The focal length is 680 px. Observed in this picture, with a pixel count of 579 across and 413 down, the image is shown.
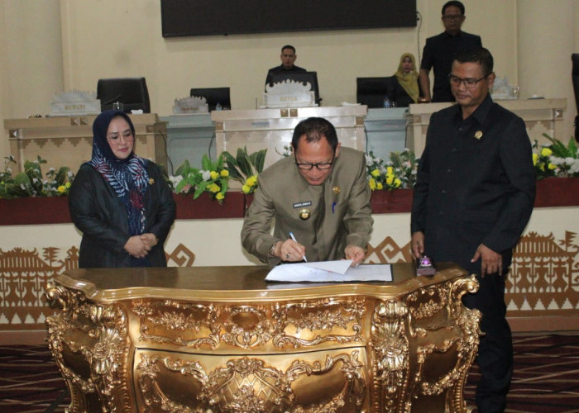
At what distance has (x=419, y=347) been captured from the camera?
210 cm

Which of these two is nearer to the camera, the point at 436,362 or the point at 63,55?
the point at 436,362

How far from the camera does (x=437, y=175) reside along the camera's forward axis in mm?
2777

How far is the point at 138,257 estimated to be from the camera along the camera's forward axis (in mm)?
3006

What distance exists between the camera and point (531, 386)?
3176 mm

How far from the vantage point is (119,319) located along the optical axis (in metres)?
2.12

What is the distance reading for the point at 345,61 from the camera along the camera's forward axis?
970cm

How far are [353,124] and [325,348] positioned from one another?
4521mm

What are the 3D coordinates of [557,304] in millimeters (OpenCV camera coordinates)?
(1582, 579, 4012)

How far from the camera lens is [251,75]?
980cm

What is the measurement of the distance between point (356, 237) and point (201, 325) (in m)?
0.72

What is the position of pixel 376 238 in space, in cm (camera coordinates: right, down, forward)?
(52, 19, 404)

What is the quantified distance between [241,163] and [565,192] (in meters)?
1.93

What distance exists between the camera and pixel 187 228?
13.4 ft

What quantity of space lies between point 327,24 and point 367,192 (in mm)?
7210

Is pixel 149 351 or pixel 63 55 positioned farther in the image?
pixel 63 55

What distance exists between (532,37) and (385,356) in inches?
289

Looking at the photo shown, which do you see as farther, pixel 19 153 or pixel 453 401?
pixel 19 153

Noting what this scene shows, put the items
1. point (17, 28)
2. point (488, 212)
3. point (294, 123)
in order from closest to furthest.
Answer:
point (488, 212) → point (294, 123) → point (17, 28)

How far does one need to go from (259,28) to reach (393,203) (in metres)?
6.10

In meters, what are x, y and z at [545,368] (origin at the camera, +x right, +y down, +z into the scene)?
(1.29, 0.82, 3.43)

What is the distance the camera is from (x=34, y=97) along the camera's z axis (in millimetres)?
8672

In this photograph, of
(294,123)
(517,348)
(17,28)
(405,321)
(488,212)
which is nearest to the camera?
(405,321)
